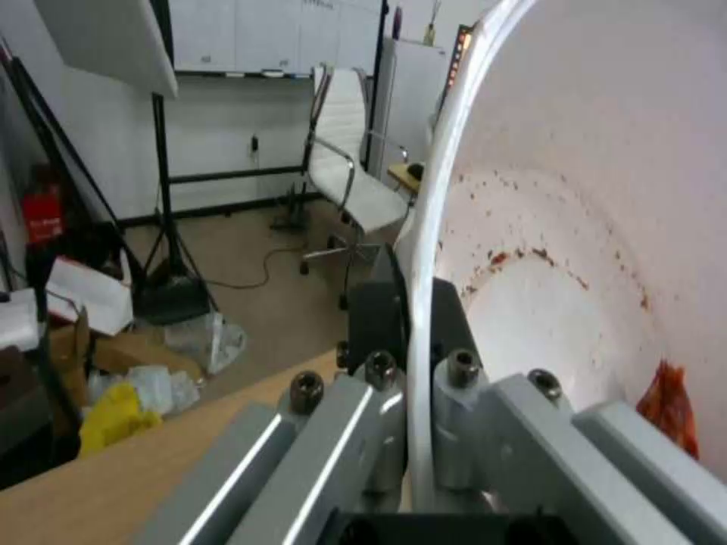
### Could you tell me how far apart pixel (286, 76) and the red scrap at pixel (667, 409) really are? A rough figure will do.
Around 2.7 meters.

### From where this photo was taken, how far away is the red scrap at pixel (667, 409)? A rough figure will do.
Around 0.2 meters.

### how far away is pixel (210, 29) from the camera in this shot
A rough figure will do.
Around 2.2 meters.

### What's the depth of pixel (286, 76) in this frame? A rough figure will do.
Around 2.6 meters.

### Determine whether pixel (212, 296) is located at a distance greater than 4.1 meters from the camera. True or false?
False.

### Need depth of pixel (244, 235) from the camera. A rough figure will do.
Around 2.7 meters.

